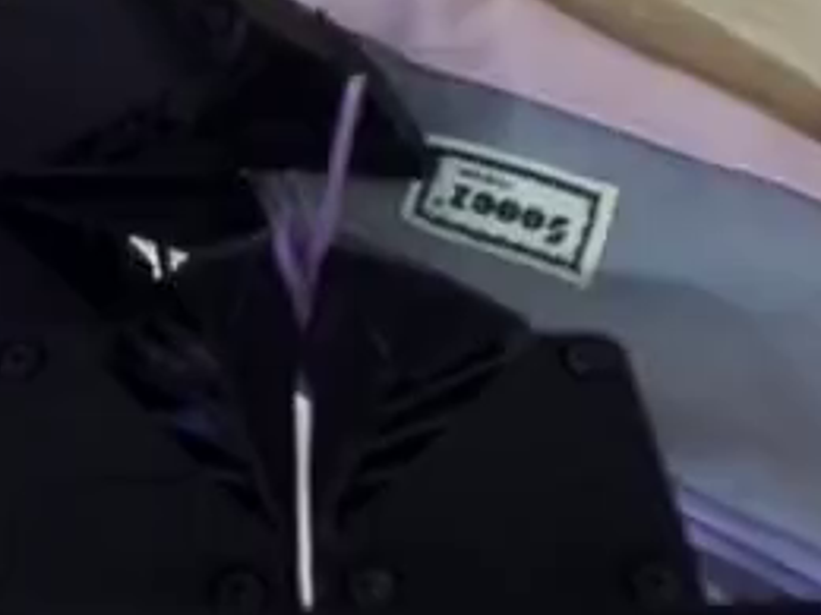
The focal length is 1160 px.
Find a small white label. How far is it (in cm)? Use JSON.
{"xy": [500, 203], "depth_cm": 22.7}
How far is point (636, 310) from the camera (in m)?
0.225
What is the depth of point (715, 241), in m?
0.225
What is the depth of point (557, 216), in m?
0.226
